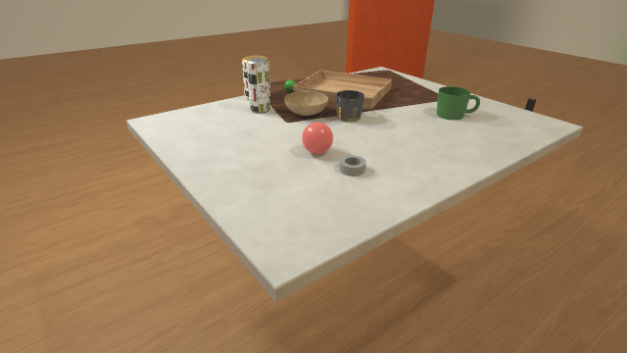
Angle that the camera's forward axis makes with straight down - 60°
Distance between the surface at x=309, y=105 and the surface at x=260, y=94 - 13.7cm
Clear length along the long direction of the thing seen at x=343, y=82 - 23.2cm
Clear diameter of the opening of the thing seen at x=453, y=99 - 7.6cm
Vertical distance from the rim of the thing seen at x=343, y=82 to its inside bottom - 2.8cm
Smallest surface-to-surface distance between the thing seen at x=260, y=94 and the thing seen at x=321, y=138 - 23.0cm
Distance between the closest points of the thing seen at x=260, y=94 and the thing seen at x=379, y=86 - 11.0cm
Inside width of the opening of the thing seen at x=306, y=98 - 11.1cm
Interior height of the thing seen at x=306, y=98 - 3.7cm
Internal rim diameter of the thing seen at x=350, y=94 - 6.7cm
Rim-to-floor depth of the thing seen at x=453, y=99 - 6.3cm
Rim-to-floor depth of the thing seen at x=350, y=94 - 5.4cm
